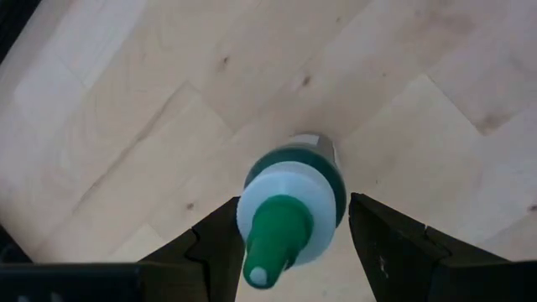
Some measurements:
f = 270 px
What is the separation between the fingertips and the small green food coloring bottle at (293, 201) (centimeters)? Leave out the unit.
3.0
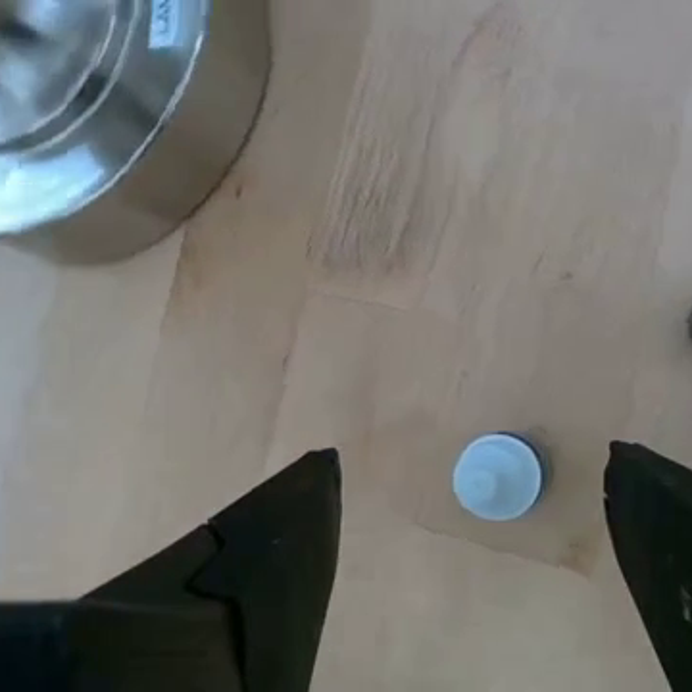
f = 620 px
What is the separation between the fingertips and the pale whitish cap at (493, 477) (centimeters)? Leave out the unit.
1.7
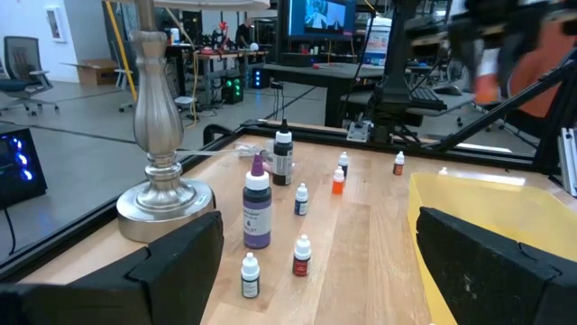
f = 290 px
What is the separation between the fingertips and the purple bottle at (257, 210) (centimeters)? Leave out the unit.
23.6
